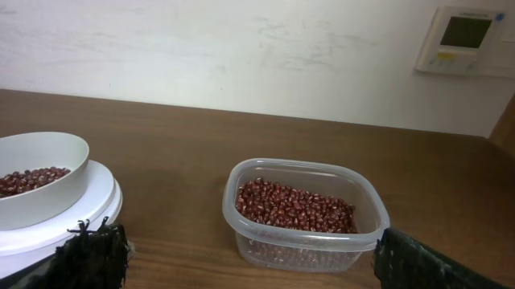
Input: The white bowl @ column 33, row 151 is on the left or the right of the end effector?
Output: left
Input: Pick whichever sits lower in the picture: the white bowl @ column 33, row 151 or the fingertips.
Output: the fingertips
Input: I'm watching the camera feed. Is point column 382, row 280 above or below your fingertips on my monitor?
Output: below
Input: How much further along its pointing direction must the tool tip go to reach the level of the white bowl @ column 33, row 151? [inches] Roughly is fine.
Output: 8 in
